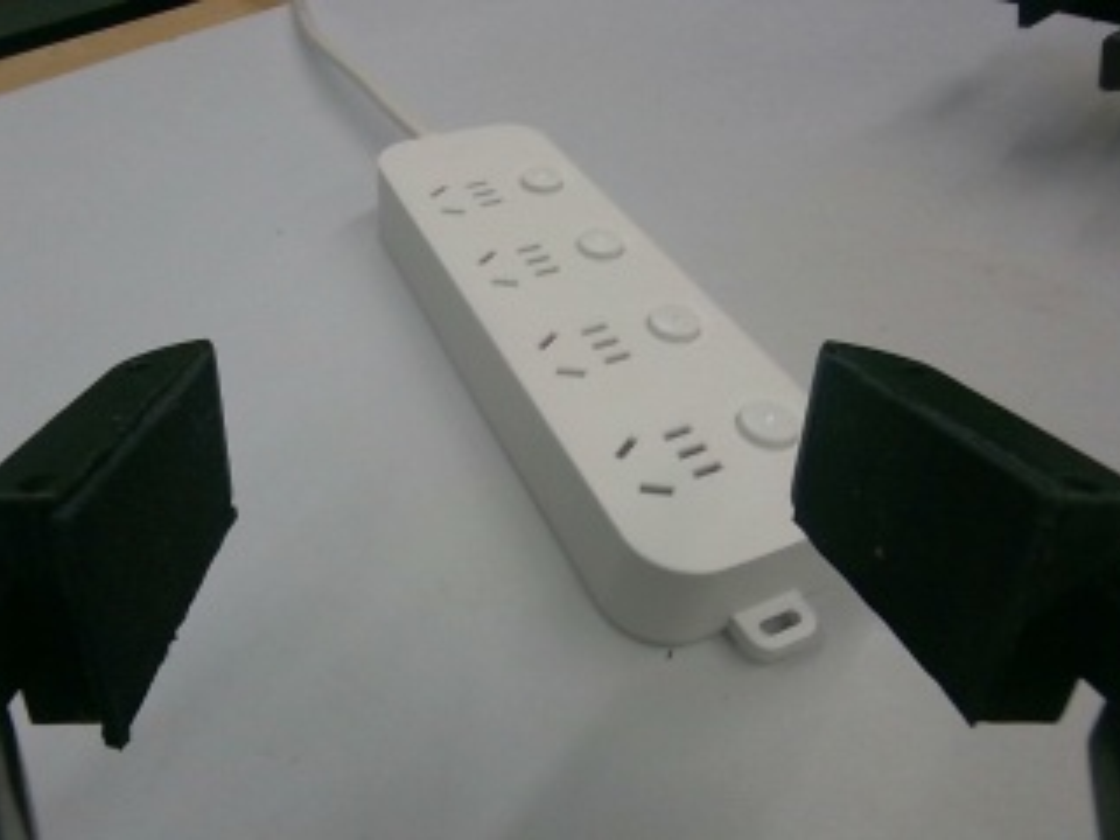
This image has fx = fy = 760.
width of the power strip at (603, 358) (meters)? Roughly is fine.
Maybe 0.07 meters.

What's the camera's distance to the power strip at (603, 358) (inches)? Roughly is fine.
That's 8 inches.

